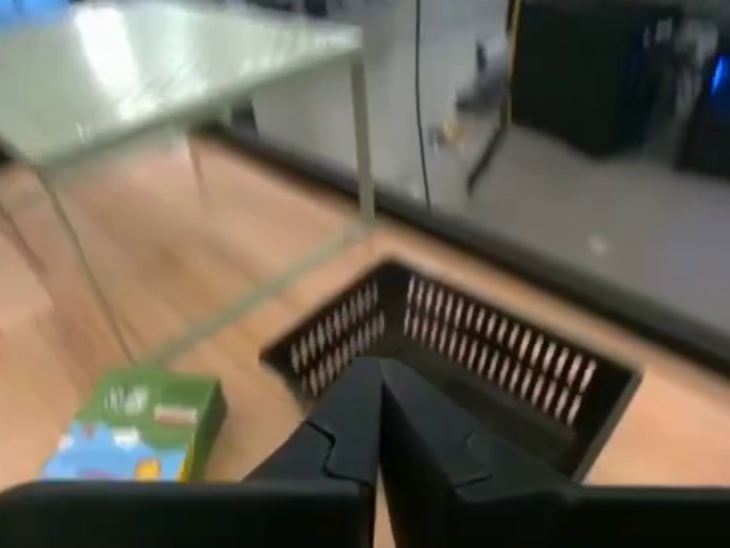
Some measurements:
how far ahead of the gripper tips is the green packet along its axis
No need to be exact. -> ~0.13 m.
Please say if the green packet is on the left or right of the tool. -> Left.
Teleop check: in the wrist view, should I jog up or down to line up with the green packet, and how far? No need to be exact. -> Down by 0.11 m.
